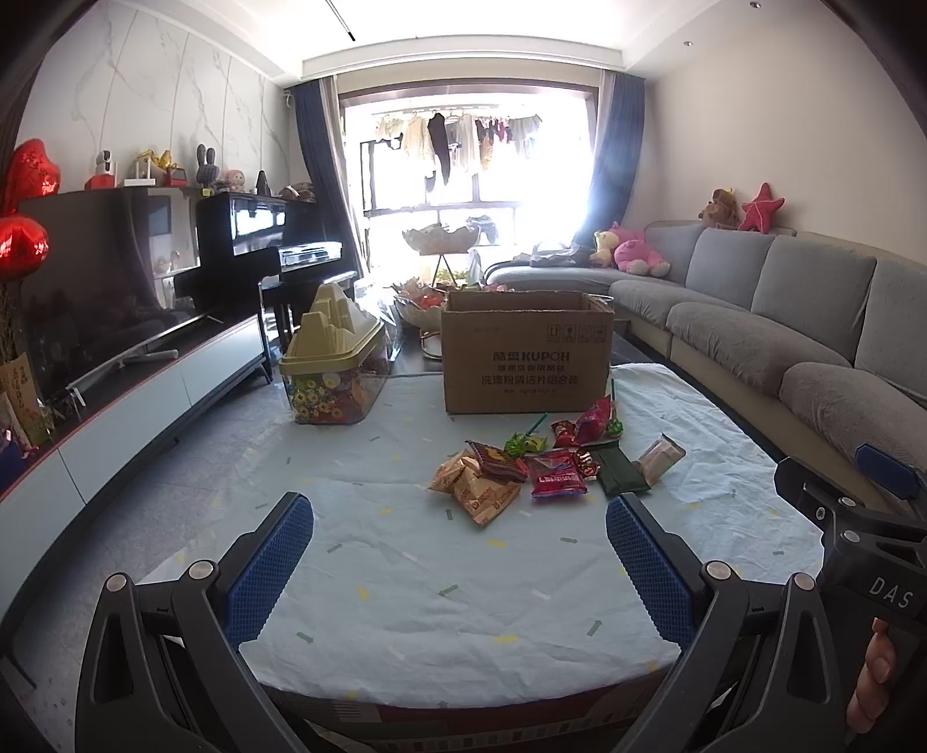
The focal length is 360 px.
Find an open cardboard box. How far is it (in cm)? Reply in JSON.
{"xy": [526, 354], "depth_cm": 46.1}
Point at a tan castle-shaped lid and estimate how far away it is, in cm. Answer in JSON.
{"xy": [334, 359], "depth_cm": 45.2}
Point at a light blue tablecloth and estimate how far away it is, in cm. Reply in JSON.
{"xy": [441, 562], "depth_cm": 27.2}
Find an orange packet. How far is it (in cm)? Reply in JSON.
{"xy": [478, 493], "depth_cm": 31.5}
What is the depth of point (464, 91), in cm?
230.6
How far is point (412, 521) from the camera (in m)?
0.32
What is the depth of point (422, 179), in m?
3.46
